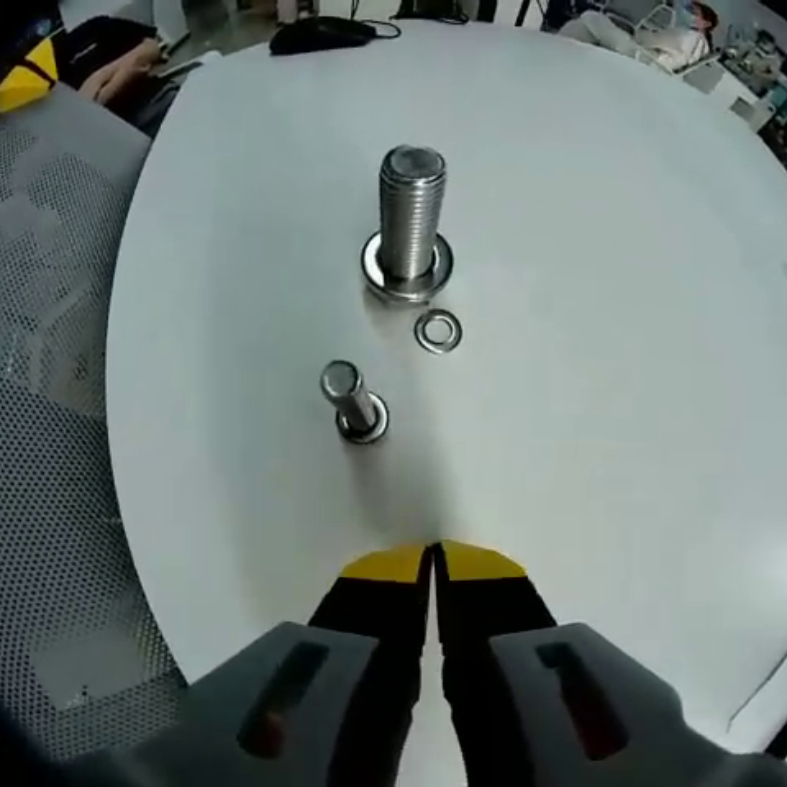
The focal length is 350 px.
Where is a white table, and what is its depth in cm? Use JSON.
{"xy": [643, 246], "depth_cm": 17.0}
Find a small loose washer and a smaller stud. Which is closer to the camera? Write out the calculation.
Small loose washer: at (440, 332), depth ≈ 14.5 cm
Smaller stud: at (346, 394), depth ≈ 7.3 cm
Depths: 7.3 < 14.5
Answer: smaller stud
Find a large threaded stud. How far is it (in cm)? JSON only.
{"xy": [410, 205], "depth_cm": 9.2}
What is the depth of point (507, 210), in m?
0.165
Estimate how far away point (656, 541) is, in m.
0.131
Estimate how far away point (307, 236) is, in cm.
15.2
